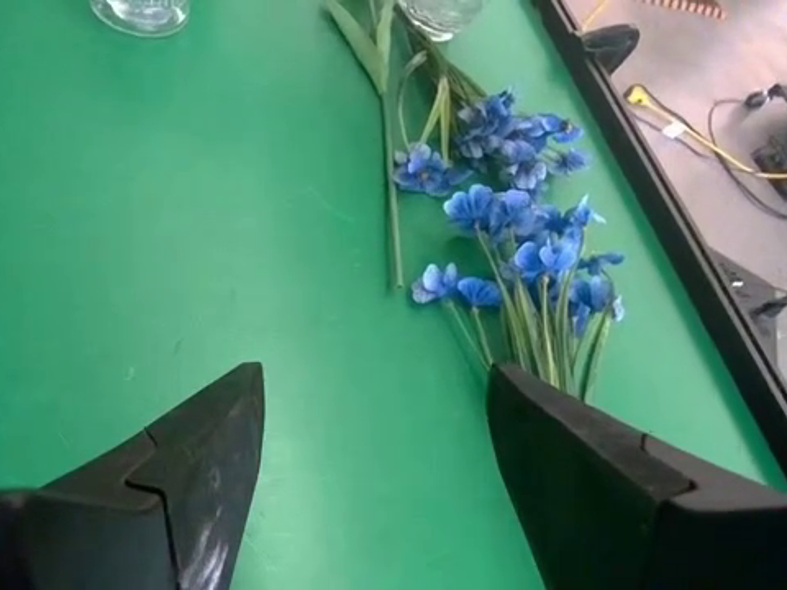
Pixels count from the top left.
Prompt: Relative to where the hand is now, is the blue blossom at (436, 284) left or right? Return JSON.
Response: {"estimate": "right"}

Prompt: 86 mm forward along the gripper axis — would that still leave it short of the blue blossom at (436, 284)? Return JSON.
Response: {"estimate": true}

